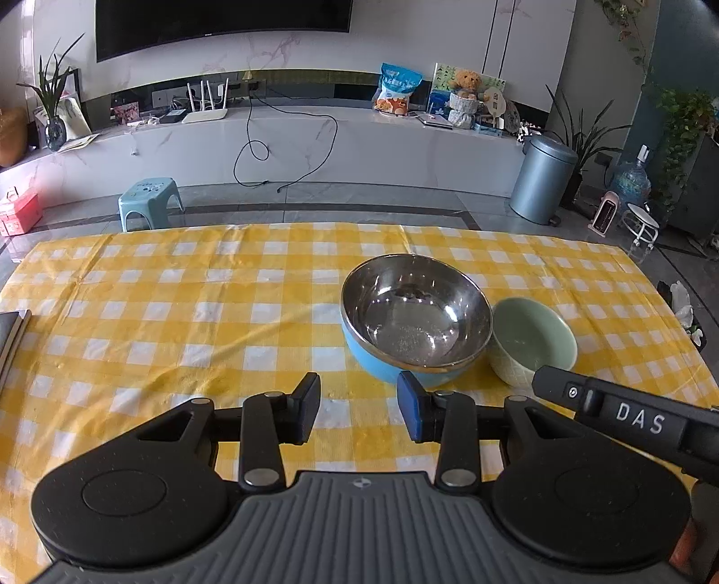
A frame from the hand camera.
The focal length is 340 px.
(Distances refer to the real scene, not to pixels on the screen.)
Between the spot at (491, 139) and the spot at (126, 170), the distance is 170.5 centimetres.
Of the spot at (251, 275) and the spot at (190, 141), the one sitting further away is the spot at (190, 141).
In this image, the depth of the spot at (296, 366) is roughly 29.3 centimetres.
Looking through the camera, the spot at (509, 282) is about 41.5 centimetres away.
The camera depth at the spot at (459, 432) is 7.8 centimetres.
The distance from the spot at (296, 366) to the spot at (251, 275) is 13.5 centimetres.
